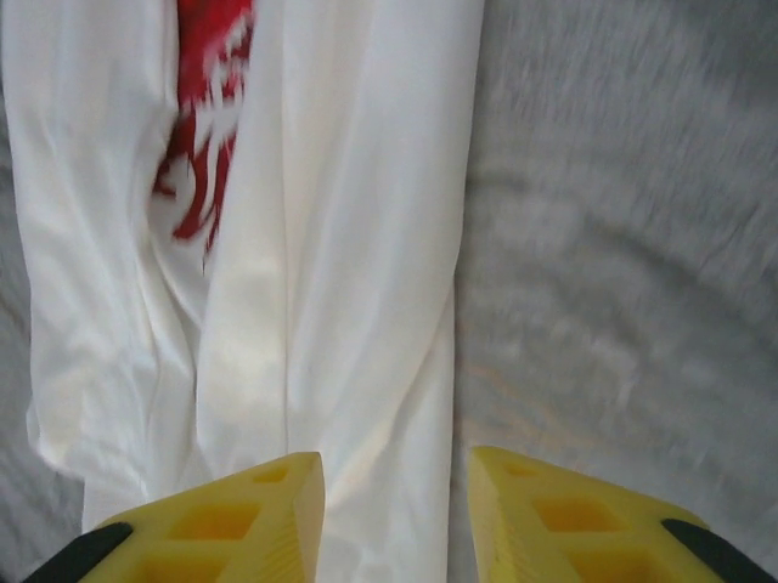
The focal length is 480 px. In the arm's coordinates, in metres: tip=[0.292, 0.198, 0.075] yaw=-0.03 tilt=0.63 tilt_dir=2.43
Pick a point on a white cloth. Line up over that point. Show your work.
White cloth: at (320, 346)
Where the gripper would land: (490, 396)
Offset right in the picture ≈ -0.060 m
Offset up in the picture ≈ 0.012 m
Picture right, in the arm's axes = (cos(yaw), sin(yaw)) = (cos(-0.03), sin(-0.03)) = (1.000, -0.030)
Picture up, in the arm's axes = (-sin(yaw), cos(yaw)) = (0.030, 1.000)
Move = offset right * picture right + offset up * picture up = -0.060 * (1.000, -0.030) + 0.012 * (0.030, 1.000) = (-0.060, 0.014) m
Target = tip + move = (0.292, 0.198) + (-0.060, 0.014) = (0.232, 0.212) m
Distance to move = sqrt((-0.060)^2 + 0.014^2) = 0.062 m
Lined up before the move (within 0.02 m)? 0.062 >= 0.02, so no
